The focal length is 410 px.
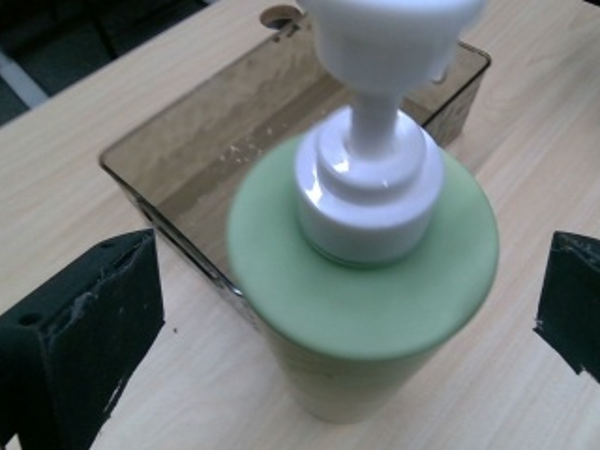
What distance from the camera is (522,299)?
0.938 feet

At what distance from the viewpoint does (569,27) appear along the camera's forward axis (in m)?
0.440

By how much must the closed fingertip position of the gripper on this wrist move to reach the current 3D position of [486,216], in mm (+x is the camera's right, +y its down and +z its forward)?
(41, -10, 3)

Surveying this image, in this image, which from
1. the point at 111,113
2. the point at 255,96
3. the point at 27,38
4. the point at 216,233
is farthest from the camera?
the point at 27,38

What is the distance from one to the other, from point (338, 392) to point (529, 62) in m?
0.417

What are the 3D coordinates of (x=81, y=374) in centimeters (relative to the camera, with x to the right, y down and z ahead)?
(-3.5, 2.4, 6.6)

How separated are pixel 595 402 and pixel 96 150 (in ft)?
1.446

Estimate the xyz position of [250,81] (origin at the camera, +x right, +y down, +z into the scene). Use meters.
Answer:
(-0.042, -0.121, 0.343)

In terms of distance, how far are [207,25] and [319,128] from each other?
448 millimetres

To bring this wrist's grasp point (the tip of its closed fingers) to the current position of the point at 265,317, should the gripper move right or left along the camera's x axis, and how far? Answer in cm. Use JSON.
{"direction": "left", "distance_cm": 2.2}

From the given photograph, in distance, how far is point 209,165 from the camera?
14.26 inches

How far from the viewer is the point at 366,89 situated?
67mm

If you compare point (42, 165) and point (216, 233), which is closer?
point (216, 233)

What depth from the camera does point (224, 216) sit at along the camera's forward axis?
0.338 metres

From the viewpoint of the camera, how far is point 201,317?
296mm

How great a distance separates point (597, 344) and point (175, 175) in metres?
0.318

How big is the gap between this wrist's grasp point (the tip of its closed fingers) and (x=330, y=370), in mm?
34

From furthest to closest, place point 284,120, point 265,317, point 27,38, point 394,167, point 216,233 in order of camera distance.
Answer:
1. point 27,38
2. point 284,120
3. point 216,233
4. point 265,317
5. point 394,167

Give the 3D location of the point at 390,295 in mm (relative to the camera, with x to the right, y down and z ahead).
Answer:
(24, 18, 106)

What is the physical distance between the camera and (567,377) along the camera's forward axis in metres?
0.257

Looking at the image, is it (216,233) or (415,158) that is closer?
(415,158)

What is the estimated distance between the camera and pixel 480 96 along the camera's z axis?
0.390 m

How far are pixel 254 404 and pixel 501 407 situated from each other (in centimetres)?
15.8

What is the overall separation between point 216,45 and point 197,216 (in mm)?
225

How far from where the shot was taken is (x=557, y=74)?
401mm

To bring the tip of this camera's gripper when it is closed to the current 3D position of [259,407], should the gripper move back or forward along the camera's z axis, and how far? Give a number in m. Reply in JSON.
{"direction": "forward", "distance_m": 0.149}

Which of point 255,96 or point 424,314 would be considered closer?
point 424,314
